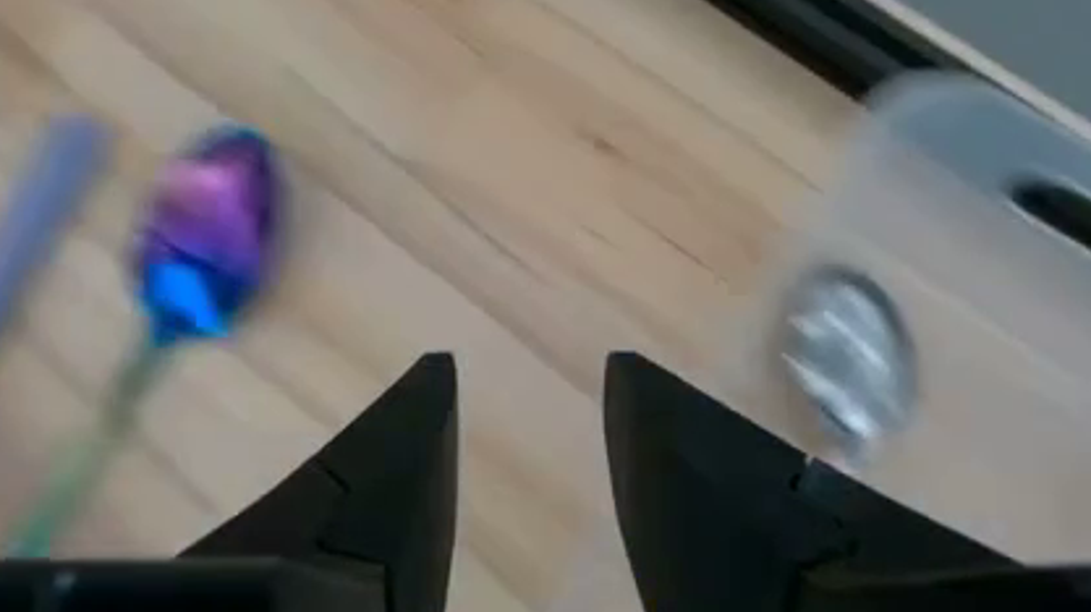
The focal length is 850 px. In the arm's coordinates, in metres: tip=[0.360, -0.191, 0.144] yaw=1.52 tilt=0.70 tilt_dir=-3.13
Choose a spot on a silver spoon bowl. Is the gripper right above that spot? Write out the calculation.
Silver spoon bowl: pixel (841, 354)
Spot straight below the gripper: (525, 469)
Error right in the picture ≈ 0.093 m
Error up in the picture ≈ 0.032 m
Picture right, in the arm's axes = (cos(yaw), sin(yaw)) = (cos(1.52), sin(1.52)) = (0.051, 0.999)
Picture up, in the arm's axes = (-sin(yaw), cos(yaw)) = (-0.999, 0.051)
Move = error right · picture right + error up · picture up = 0.093 · (0.051, 0.999) + 0.032 · (-0.999, 0.051) = (-0.027, 0.095) m
New position = tip + move = (0.360, -0.191) + (-0.027, 0.095) = (0.333, -0.096) m
Length of the move = √((-0.027)² + 0.095²) = 0.099 m
Lined up (within 0.02 m)? 0.099 ≥ 0.02, so no
